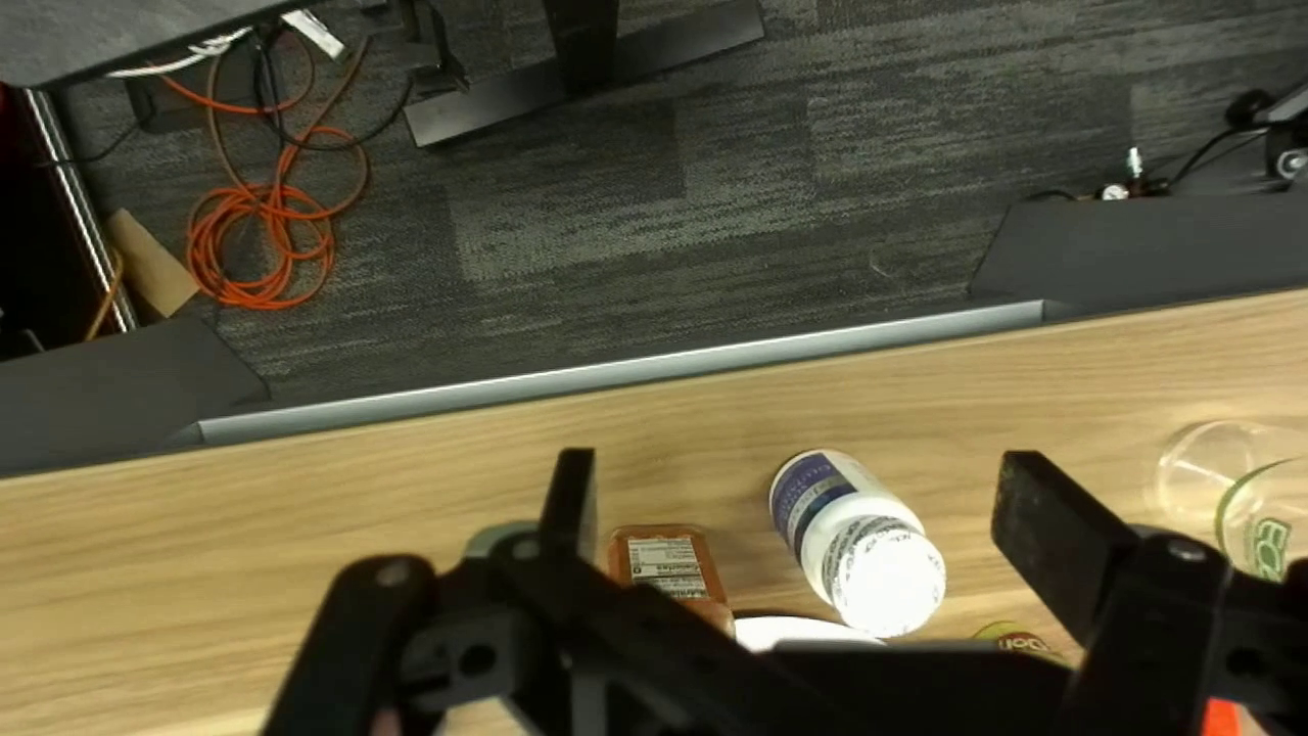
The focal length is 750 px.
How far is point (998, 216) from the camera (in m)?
1.406
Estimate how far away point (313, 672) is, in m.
0.089
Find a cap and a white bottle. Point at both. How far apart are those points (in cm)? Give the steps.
Cap: pixel (883, 565), depth ~ 25.1 cm
White bottle: pixel (851, 530), depth ~ 25.7 cm
Difference in the image plane ~ 1.4 cm
Depth difference = 25.7 - 25.1 = 0.6 cm
Distance = sqrt(difference in the image plane**2 + depth difference**2) = sqrt(1.4**2 + 0.6**2) = 1.5 cm
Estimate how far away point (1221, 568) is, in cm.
11.1
